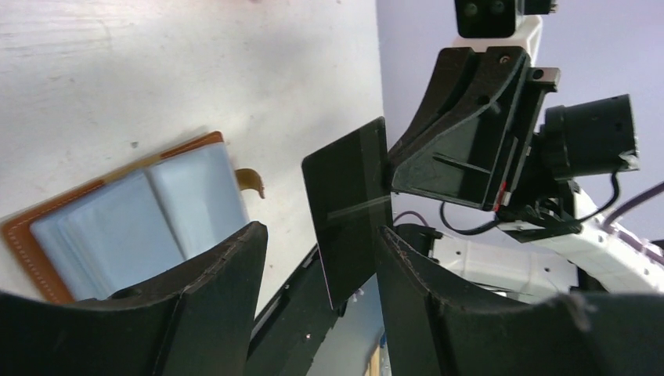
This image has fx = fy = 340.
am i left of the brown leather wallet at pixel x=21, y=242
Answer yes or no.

no

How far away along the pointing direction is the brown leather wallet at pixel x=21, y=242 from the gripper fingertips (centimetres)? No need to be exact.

roughly 1 centimetre

